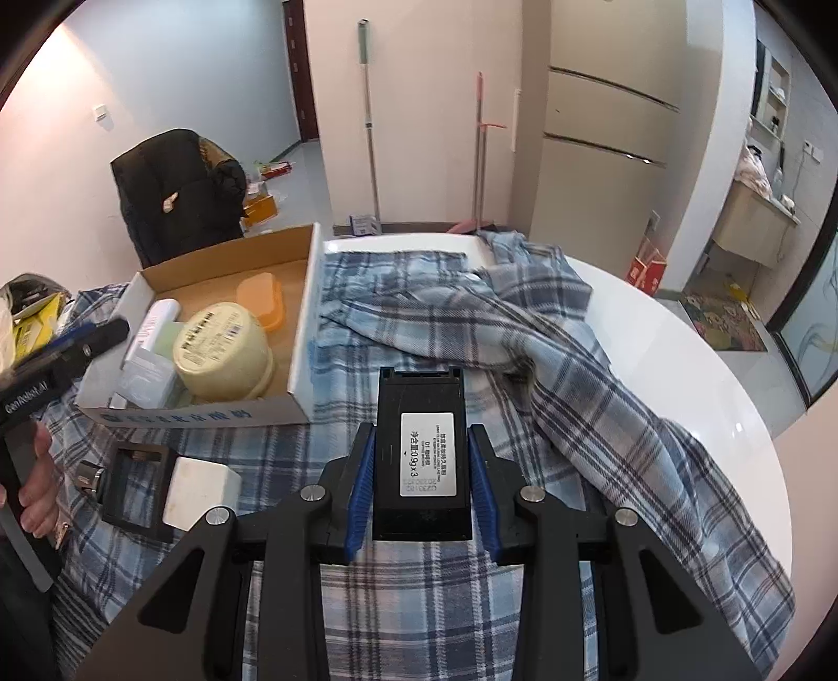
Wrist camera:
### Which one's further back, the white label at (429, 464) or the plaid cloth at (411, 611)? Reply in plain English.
Between the white label at (429, 464) and the plaid cloth at (411, 611), the one lying at greater depth is the plaid cloth.

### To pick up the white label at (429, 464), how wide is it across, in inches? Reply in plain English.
The white label at (429, 464) measures 0.7 inches across.

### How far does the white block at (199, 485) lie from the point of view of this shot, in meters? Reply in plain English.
From where the picture was taken, the white block at (199, 485) is about 0.150 meters away.

